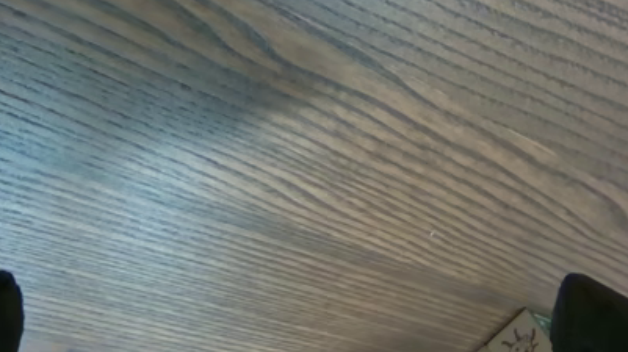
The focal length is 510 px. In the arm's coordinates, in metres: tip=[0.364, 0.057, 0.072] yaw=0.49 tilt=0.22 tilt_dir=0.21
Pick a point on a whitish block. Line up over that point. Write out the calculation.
Whitish block: pixel (519, 346)
Where the gripper would land: (225, 103)
Gap right in the image ~ 0.140 m
Gap up in the image ~ -0.147 m
Image right, in the arm's axes = (cos(yaw), sin(yaw)) = (cos(0.49), sin(0.49)) = (0.882, 0.471)
Image up, in the arm's axes = (-sin(yaw), cos(yaw)) = (-0.471, 0.882)
Move = gap right * image right + gap up * image up = 0.140 * (0.882, 0.471) + (-0.147) * (-0.471, 0.882) = (0.193, -0.064) m
Goal = tip + move = (0.364, 0.057) + (0.193, -0.064) = (0.557, -0.007) m
Length of the move = sqrt(0.193**2 + (-0.064)**2) = 0.203 m
Lined up already (within 0.02 m)? 0.203 >= 0.02, so no
